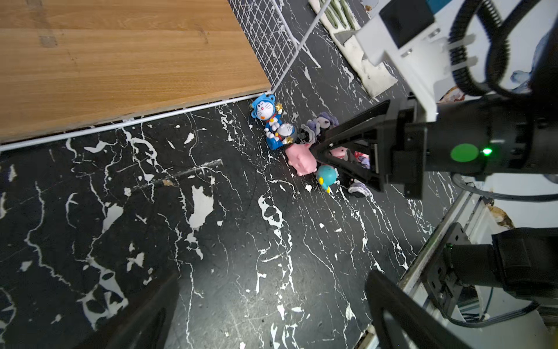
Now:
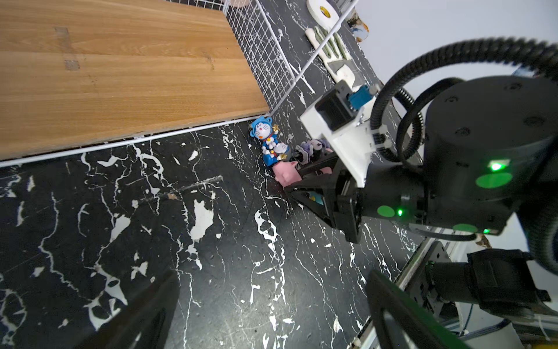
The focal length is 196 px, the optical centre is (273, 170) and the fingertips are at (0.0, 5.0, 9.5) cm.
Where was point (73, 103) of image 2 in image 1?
[52, 83]
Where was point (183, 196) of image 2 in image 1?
[179, 182]
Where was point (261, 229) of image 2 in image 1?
[266, 215]
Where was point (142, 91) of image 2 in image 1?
[129, 68]
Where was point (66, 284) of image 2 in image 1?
[57, 278]
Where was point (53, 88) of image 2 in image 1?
[28, 67]
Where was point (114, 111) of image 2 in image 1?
[98, 92]
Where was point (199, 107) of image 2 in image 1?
[193, 85]
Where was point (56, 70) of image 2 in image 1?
[31, 47]
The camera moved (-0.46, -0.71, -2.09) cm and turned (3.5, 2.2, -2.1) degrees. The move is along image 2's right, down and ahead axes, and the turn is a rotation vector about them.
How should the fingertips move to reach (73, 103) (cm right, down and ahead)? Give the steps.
Same point in image 1: (52, 83)
Lens distortion: small
Without the rotation = (52, 83) rotated by (-3.5, -2.2, 2.1) degrees = (44, 85)
Disparity in x = 44 - 73 = -29 px
Pixels from centre = 44 - 273 = -229 px
Depth = (focal length * move right - pixels from centre * move ahead) / disparity = (196 * (-0.46) - (-229) * (-2.09)) / (-29) = (-90.16 - 478.61) / (-29) = -568.77 / (-29) = 19.6 cm
Right of the camera ≈ -20.1 cm
Down from the camera ≈ -6.3 cm
Offset = (right, down, depth) - fingertips = (-20.1, -6.3, 19.6) - (0.0, 5.0, 9.5) = (-20.1, -11.3, 10.1) cm
Between the fingers? no
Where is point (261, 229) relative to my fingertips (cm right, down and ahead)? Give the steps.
Same point in image 1: (266, 215)
Lens distortion: small
Without the rotation = (266, 215) rotated by (-3.5, -2.2, 2.1) degrees = (256, 227)
Disparity in x = 256 - 261 = -5 px, too small to triangulate
Depth ≈ 25.4 cm
Right of the camera ≈ -1.5 cm
Down from the camera ≈ 7.2 cm
Offset = (right, down, depth) - fingertips = (-1.5, 7.2, 25.4) - (0.0, 5.0, 9.5) = (-1.5, 2.2, 15.9) cm
Between the fingers? no
